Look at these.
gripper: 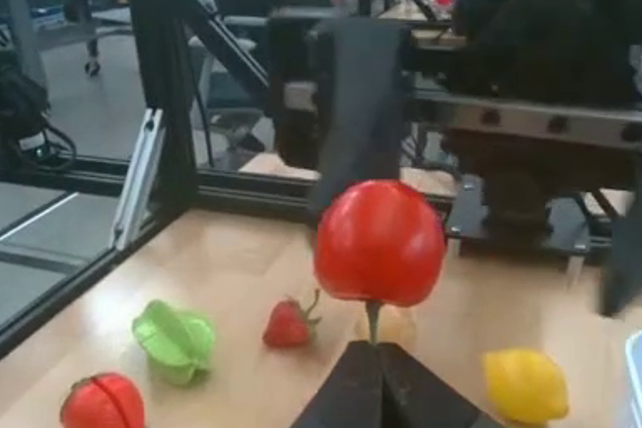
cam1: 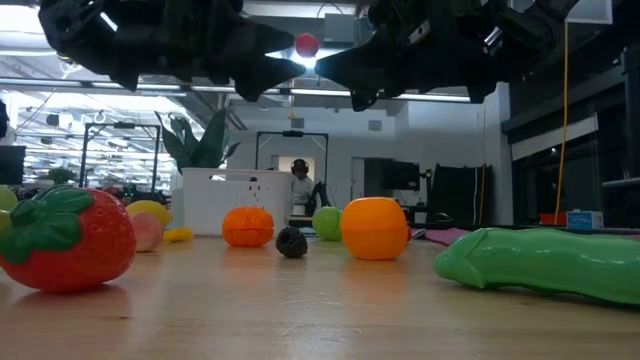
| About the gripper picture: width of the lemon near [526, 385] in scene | 1.9 inches |
